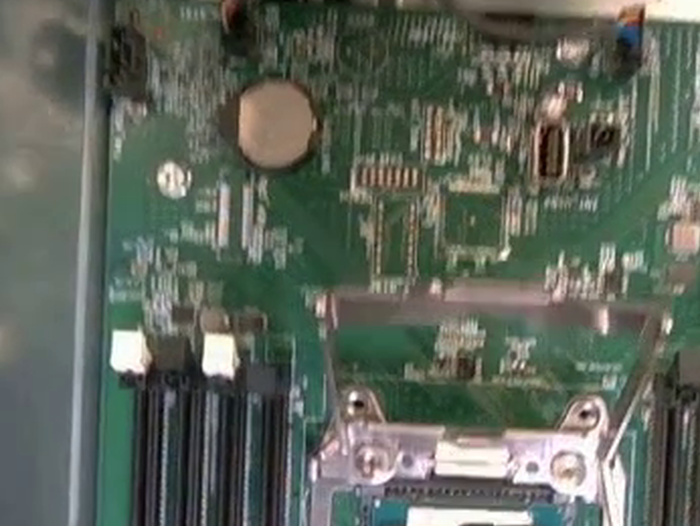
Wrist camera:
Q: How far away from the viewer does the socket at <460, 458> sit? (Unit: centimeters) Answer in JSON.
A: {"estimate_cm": 18.4}
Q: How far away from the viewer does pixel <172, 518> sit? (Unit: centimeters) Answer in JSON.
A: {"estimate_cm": 19.5}
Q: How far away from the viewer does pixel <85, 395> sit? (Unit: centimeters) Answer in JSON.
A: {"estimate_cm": 19.6}
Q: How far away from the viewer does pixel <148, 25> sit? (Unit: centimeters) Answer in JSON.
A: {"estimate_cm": 20.2}
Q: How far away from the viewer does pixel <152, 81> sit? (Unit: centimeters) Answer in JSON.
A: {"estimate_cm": 20.1}
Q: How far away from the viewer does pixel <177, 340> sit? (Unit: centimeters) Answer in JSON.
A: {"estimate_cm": 18.0}
